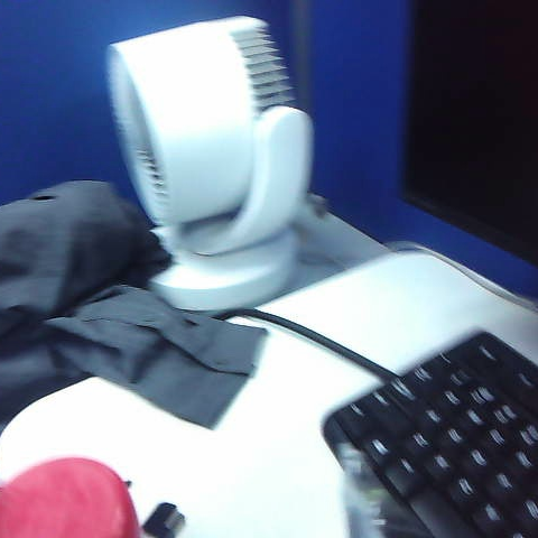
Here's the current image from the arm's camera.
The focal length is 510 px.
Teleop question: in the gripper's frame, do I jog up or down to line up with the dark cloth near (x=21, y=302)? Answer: Down.
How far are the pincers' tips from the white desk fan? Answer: 413 millimeters.
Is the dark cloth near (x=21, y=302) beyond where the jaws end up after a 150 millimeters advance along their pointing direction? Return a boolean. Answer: True
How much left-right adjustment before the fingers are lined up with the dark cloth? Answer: 161 millimeters to the left.
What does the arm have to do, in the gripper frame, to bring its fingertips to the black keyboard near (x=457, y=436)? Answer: 168 millimeters to the right, then 183 millimeters down, then 165 millimeters forward.
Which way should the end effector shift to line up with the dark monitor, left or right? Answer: Right.
